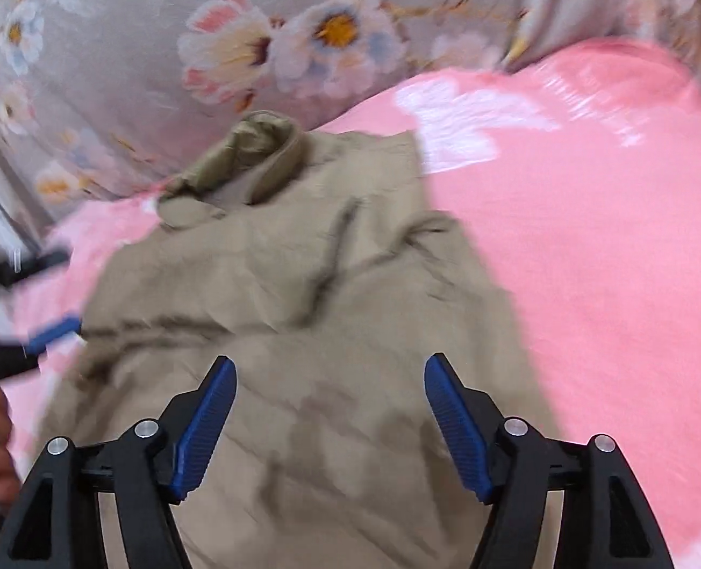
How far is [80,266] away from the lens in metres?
0.513

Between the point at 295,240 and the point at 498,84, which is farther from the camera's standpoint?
the point at 498,84

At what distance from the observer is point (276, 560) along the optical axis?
0.119 metres

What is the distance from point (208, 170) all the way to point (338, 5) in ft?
1.068

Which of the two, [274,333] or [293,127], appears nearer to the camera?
[274,333]

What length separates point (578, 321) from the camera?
0.182 meters

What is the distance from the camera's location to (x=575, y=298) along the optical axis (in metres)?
0.194

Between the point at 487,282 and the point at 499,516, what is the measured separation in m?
0.174

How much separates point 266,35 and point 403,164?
0.329 m

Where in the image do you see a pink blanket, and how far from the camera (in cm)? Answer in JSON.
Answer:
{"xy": [598, 266], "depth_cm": 20.0}

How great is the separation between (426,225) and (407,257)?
0.036 m

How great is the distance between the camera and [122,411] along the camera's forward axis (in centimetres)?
22.7

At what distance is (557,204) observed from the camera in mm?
252

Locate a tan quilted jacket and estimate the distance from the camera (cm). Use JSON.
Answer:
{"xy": [306, 293], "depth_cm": 25.2}

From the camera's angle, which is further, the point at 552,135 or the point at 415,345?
the point at 552,135

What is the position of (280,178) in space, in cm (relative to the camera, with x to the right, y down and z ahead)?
(-8.2, -12.6, 37.7)

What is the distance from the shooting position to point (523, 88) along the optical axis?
0.434 m

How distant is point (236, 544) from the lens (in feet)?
0.423

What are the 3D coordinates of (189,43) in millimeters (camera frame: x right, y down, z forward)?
(-243, -374, 370)
